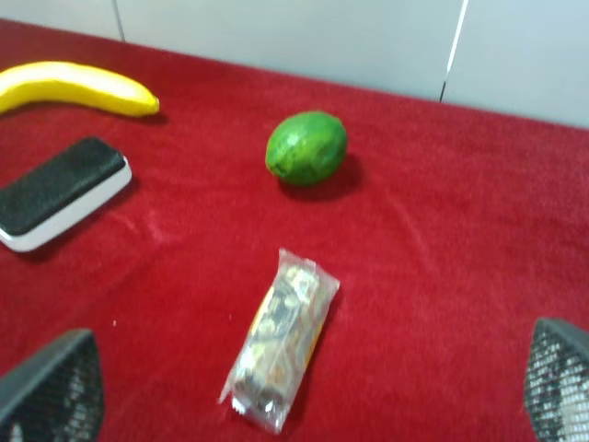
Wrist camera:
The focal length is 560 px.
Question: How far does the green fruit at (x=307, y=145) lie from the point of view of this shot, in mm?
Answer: approx. 511 mm

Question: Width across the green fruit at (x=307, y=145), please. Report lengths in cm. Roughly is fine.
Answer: approx. 7 cm

